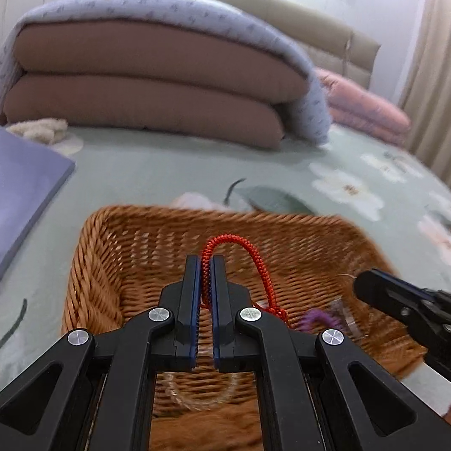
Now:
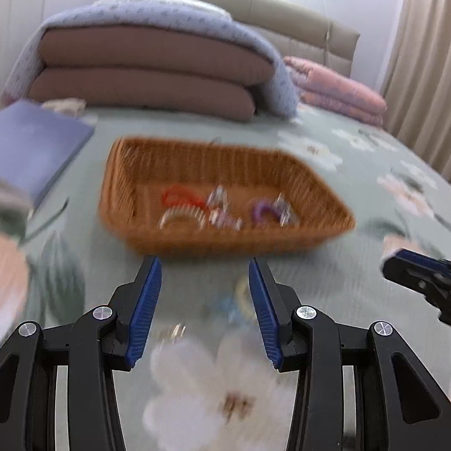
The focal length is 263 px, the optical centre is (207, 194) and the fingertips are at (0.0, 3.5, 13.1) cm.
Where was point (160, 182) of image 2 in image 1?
[165, 277]
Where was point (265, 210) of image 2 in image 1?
[317, 319]
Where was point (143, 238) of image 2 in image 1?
out of view
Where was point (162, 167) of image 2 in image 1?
[168, 252]
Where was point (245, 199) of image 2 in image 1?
[289, 299]
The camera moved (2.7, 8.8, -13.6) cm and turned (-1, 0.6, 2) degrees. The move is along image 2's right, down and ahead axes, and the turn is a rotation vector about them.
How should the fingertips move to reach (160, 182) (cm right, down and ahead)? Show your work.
Same point in image 1: (165, 277)
Lens distortion: small
Without the rotation = (165, 277) rotated by (1, -0.6, -2) degrees = (165, 274)
Disparity in y = 274 - 182 = 92 px
Pixels from centre = 274 - 194 = 80 px
Depth = (focal length × move down - pixels from centre × move ahead) / disparity = (263 × 8.8 - 80 × (-13.6)) / 92 = (2314.4 - (-1088)) / 92 = 3402.4 / 92 = 37.0 cm
Right of the camera = (x - centre x) × depth / focal length = (160 - 207) × 37.0 / 263 = -6.6 cm
Down from the camera = (y - centre y) × depth / focal length = (182 - 194) × 37.0 / 263 = -1.7 cm
Offset = (right, down, depth) - fingertips = (-6.6, -1.7, 37.0) - (0.0, 3.5, 13.1) = (-6.6, -5.2, 23.9) cm
Would closing now pinch that exact spot? no
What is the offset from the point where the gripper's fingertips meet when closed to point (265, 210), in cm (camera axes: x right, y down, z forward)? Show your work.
Same point in image 1: (317, 319)
Lens distortion: too large to triangulate
Estimated depth ≈ 33.8 cm
Right of the camera ≈ 7.6 cm
Down from the camera ≈ 2.0 cm
Offset = (right, down, depth) - fingertips = (7.6, 2.0, 33.8) - (0.0, 3.5, 13.1) = (7.6, -1.5, 20.7) cm
Would closing now pinch that exact spot? no
